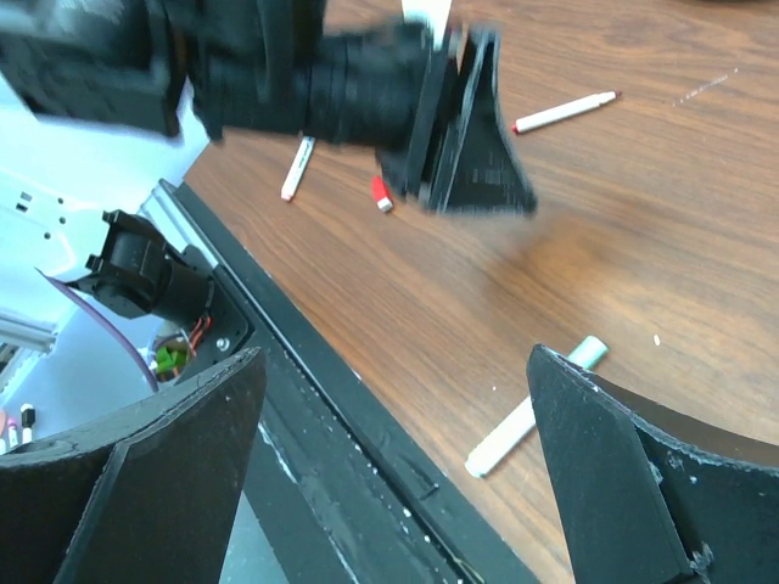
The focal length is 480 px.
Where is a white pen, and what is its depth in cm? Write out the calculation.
Position in the image: (597, 100)
Edge pixels: (513, 128), (621, 93)
Span in the image = sqrt((621 - 513)**2 + (128 - 93)**2) = 114 px
Physical span ~ 8.8 cm
Depth = focal length * physical span / span in the image = 480 * 8.8 / 114 = 37.1 cm
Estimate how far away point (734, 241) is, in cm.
29.8
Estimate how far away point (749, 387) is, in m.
0.268
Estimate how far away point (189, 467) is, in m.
0.096
